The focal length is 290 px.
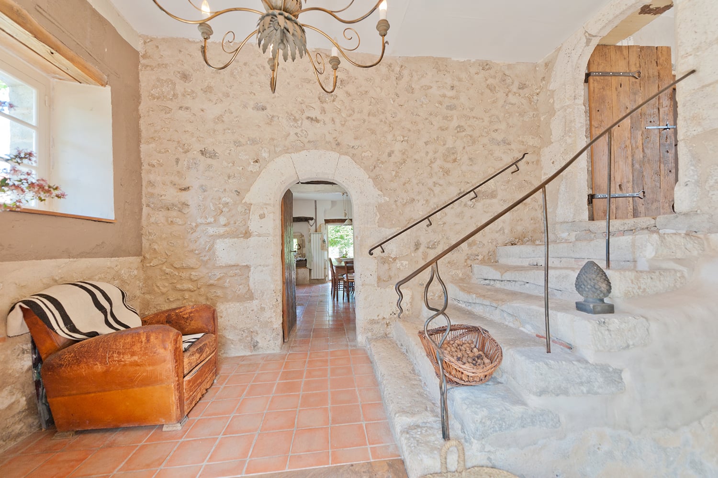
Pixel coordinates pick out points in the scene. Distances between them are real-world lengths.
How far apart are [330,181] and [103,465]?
2.86 metres

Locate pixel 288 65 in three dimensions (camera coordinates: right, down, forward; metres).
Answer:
(-0.74, -1.81, 3.04)

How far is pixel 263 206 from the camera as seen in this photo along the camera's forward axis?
9.77 ft

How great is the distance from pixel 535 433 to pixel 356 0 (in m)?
3.21

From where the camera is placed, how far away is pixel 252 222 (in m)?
2.97

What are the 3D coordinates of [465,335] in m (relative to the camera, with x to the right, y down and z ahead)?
(0.69, 0.63, 1.88)

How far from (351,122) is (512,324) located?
242 centimetres

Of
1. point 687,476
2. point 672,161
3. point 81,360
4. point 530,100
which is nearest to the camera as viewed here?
point 687,476

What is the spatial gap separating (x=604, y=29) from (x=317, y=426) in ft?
13.6

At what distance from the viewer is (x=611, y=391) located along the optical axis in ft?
4.42

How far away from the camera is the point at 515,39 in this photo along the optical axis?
3.04 meters

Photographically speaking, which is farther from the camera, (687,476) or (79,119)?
(79,119)

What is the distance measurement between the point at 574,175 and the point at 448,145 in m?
1.31

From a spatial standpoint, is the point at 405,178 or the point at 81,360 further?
the point at 405,178

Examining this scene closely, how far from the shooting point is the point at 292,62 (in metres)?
3.01

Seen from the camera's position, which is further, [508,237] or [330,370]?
[508,237]

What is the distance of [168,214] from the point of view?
292 cm

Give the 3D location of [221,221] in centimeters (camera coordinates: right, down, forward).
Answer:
(-139, -17, 295)

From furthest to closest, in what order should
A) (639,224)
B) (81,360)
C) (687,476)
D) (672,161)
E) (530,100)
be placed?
(530,100) > (672,161) > (639,224) > (81,360) > (687,476)

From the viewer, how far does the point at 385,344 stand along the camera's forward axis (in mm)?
2758

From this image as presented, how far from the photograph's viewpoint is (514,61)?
3383mm

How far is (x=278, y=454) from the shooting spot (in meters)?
1.55

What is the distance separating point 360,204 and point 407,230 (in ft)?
1.88
